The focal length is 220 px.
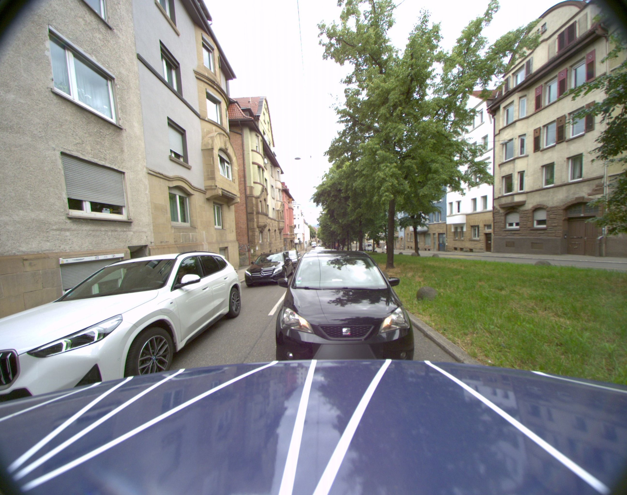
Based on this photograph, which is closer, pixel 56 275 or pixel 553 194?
pixel 56 275

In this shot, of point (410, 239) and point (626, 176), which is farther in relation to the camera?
point (410, 239)

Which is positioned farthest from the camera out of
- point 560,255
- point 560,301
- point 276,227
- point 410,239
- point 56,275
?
point 410,239

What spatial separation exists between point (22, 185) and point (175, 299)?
17.5ft

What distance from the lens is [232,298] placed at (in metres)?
5.23

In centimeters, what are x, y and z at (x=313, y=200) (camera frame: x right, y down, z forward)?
(-11, -368, 1651)

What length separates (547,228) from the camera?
17.7 metres

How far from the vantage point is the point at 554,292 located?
5.04 metres

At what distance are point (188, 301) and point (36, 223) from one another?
16.8 ft

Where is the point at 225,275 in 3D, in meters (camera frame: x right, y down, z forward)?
(-2.10, 0.60, 5.20)

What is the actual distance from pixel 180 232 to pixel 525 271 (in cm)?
1489

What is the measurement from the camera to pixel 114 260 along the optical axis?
6.99 metres

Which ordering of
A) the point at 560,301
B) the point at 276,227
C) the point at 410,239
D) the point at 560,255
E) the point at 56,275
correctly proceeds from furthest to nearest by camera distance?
1. the point at 410,239
2. the point at 276,227
3. the point at 560,255
4. the point at 56,275
5. the point at 560,301

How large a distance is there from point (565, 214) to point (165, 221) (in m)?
26.3

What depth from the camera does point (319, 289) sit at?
168 inches

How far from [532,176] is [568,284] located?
1924cm

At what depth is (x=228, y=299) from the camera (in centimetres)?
504

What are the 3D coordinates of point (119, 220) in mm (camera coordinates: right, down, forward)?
(-6635, -995, 7493)

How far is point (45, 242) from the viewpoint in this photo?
5348 millimetres

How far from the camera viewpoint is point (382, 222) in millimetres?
24611

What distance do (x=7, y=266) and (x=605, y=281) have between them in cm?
1412

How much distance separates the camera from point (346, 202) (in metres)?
17.2

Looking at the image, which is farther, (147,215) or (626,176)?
(147,215)
